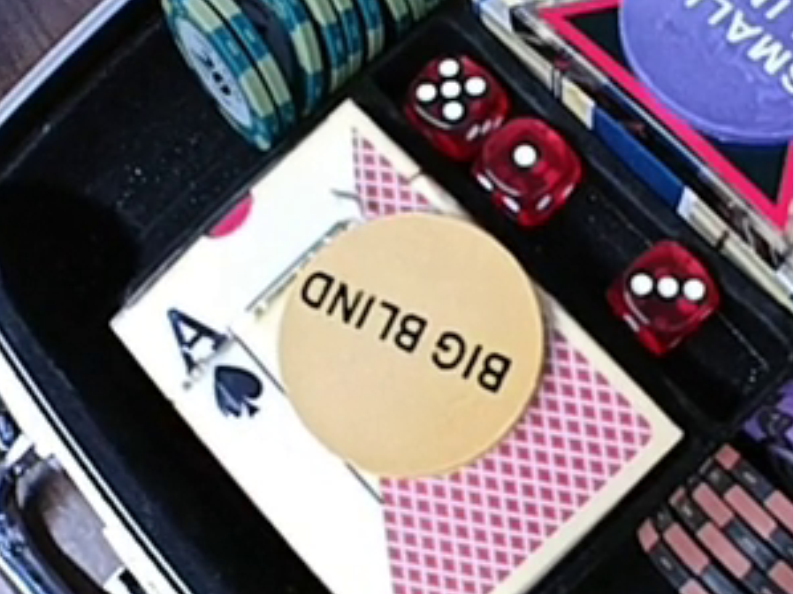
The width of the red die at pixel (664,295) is 1.8 centimeters.
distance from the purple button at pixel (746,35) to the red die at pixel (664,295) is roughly 5.0 centimeters
